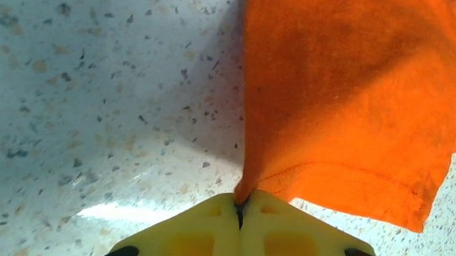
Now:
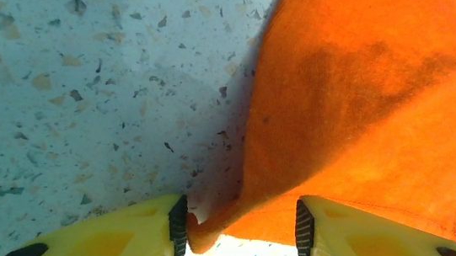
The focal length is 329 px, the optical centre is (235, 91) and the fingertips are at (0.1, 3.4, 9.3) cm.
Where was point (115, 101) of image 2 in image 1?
[96, 81]
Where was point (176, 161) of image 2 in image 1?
[150, 132]
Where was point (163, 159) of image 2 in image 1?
[138, 130]
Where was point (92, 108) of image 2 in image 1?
[79, 86]
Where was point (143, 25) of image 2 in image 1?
[115, 22]
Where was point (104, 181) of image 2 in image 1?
[92, 147]
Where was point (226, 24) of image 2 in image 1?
[181, 19]
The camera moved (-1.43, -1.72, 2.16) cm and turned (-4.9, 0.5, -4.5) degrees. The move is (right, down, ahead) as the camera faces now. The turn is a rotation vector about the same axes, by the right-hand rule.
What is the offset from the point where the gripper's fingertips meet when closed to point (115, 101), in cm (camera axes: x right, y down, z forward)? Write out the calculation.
Same point in image 1: (96, 81)
Lens distortion: small
With the camera's turn undone = (96, 81) rotated by (4.9, -0.5, 4.5) degrees = (94, 41)
Parallax in y = 41 - 101 = -60 px
Pixels from centre = 41 - 91 = -50 px
Depth = (focal length * move down - pixels from centre * move ahead) / parallax = (329 * (-1.72) - (-50) * 2.16) / (-60) = (-565.88 - (-108)) / (-60) = -457.88 / (-60) = 7.6 cm
Right of the camera = (x - centre x) * depth / focal length = (115 - 235) * 7.6 / 329 = -2.8 cm
Down from the camera = (y - centre y) * depth / focal length = (101 - 91) * 7.6 / 329 = 0.2 cm
Offset = (right, down, depth) - fingertips = (-2.8, 0.2, 7.6) - (0.1, 3.4, 9.3) = (-2.9, -3.2, -1.7) cm
Would closing now pinch that exact spot? no
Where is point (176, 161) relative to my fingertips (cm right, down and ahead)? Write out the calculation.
Same point in image 1: (150, 132)
Lens distortion: small
With the camera's turn undone = (150, 132) rotated by (4.9, -0.5, 4.5) degrees = (146, 97)
Parallax in y = 97 - 161 = -64 px
Pixels from centre = 97 - 91 = 6 px
Depth = (focal length * move down - pixels from centre * move ahead) / parallax = (329 * (-1.72) - 6 * 2.16) / (-64) = (-565.88 - 12.96) / (-64) = -578.84 / (-64) = 9.0 cm
Right of the camera = (x - centre x) * depth / focal length = (176 - 235) * 9.0 / 329 = -1.6 cm
Down from the camera = (y - centre y) * depth / focal length = (161 - 91) * 9.0 / 329 = 1.9 cm
Offset = (right, down, depth) - fingertips = (-1.6, 1.9, 9.0) - (0.1, 3.4, 9.3) = (-1.7, -1.5, -0.3) cm
Would closing now pinch that exact spot? maybe
